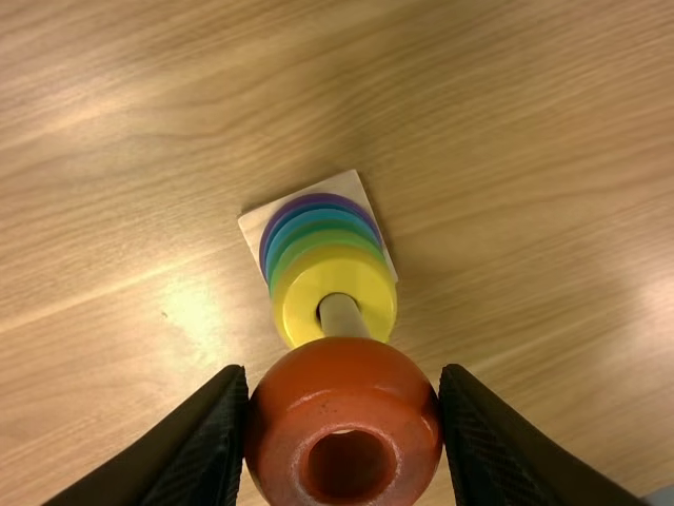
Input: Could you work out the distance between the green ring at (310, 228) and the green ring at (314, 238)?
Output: 16 mm
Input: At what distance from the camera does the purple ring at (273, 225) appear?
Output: 247 mm
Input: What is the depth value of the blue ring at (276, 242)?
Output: 227 mm
